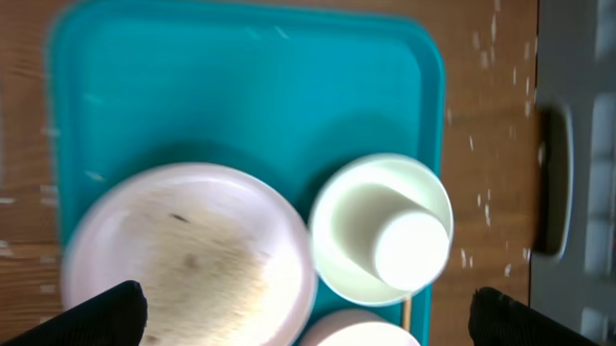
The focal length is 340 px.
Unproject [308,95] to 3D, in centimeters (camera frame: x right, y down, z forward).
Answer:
(0.0, -6.5, 28.7)

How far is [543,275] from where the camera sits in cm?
34.8

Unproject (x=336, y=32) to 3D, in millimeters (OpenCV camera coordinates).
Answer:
(24, -117, 284)

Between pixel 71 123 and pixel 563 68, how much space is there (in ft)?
1.359

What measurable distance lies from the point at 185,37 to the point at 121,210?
142 mm

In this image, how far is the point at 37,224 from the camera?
0.258m

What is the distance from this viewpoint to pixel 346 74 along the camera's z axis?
0.957 ft

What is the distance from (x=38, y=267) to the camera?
0.856 ft

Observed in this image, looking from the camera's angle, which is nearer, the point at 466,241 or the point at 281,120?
the point at 281,120

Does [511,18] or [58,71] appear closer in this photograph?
[58,71]

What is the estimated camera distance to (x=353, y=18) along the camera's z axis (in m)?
0.275

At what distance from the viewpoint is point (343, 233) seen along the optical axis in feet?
0.832

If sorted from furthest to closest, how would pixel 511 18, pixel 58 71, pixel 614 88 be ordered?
pixel 511 18
pixel 614 88
pixel 58 71

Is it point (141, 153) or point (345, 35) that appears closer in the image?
point (141, 153)

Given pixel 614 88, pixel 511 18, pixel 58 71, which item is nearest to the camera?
pixel 58 71

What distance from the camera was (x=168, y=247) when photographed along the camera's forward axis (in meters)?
0.271

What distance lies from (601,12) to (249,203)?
1.062 feet

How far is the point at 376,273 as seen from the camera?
229mm

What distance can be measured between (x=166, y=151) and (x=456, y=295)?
1.014 ft

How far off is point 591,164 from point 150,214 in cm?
37.8

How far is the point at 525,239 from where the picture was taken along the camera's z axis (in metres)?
0.354

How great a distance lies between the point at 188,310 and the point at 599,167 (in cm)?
37.3

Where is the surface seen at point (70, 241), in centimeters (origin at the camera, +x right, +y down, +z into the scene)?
(-18.0, 5.3, 25.6)
